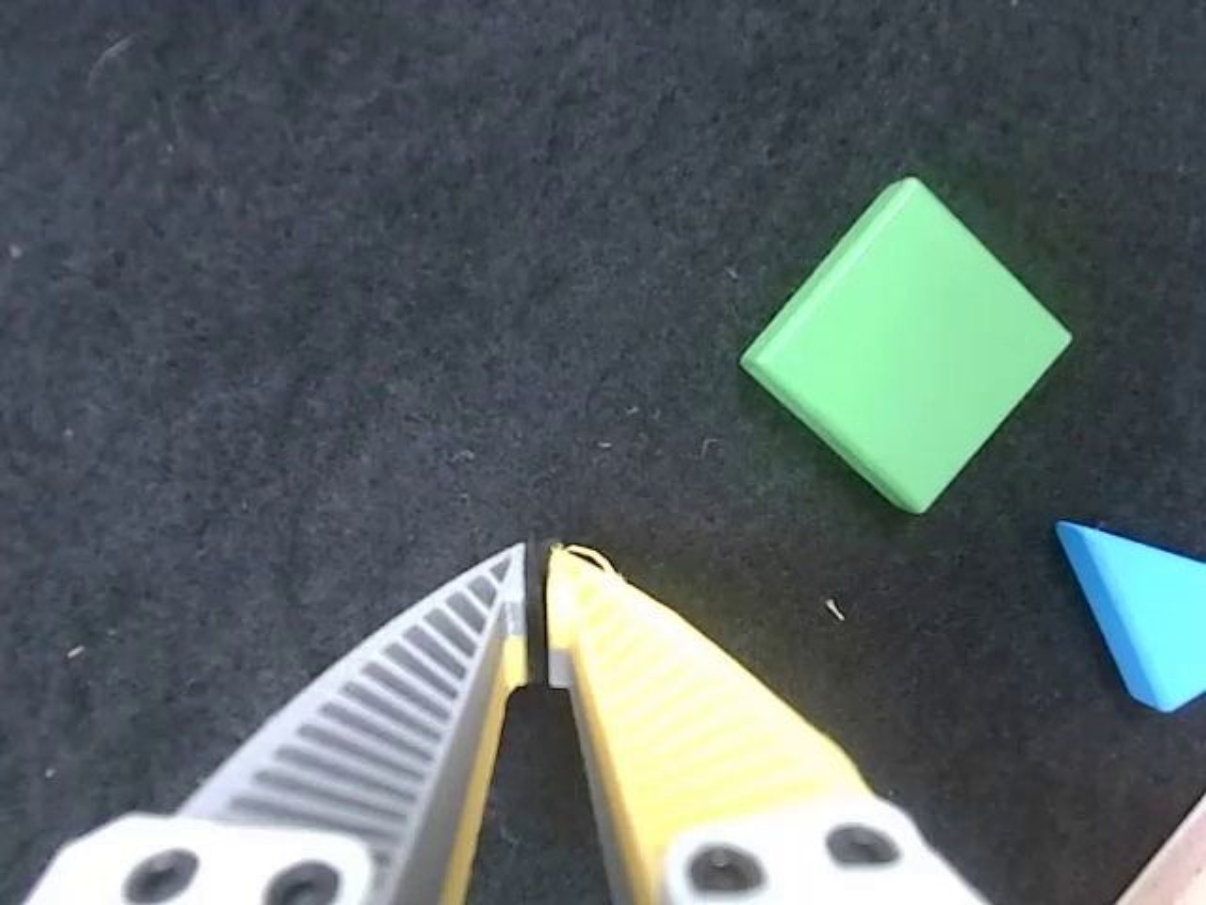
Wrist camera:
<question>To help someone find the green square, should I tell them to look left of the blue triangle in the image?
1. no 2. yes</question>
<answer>2. yes</answer>
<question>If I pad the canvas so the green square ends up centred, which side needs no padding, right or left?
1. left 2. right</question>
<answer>1. left</answer>
